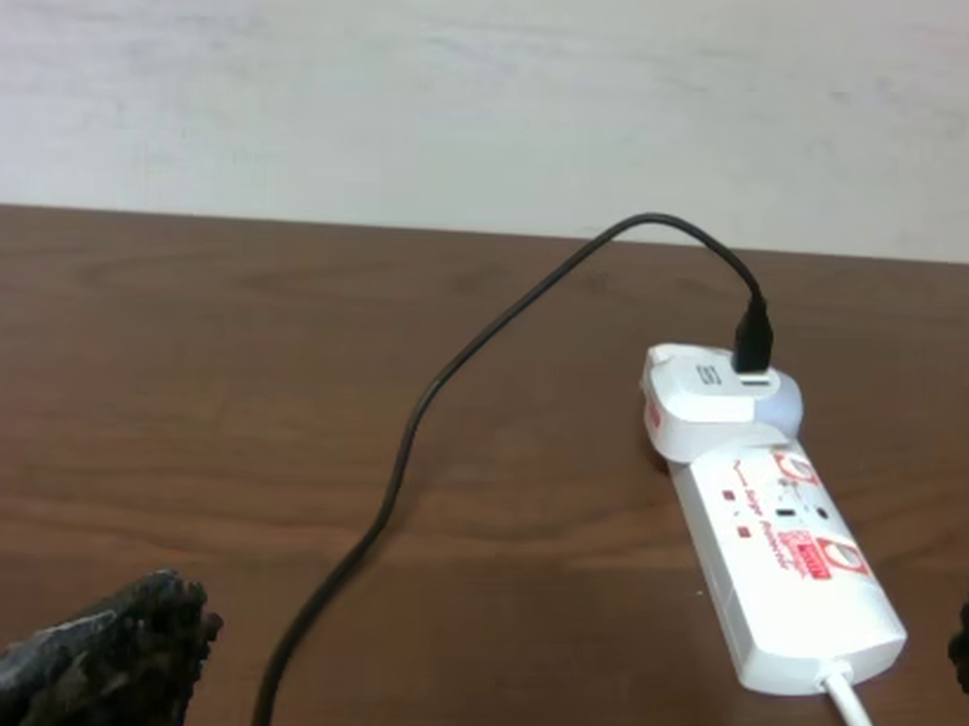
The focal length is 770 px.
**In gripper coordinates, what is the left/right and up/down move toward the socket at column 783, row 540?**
8.7cm right; 12.2cm down

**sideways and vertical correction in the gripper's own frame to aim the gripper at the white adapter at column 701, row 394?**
6.0cm right; 8.5cm down

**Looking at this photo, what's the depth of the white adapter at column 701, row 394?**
34.3cm

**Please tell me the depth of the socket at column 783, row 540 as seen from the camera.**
30.7cm

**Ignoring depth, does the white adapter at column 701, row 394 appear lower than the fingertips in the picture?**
no

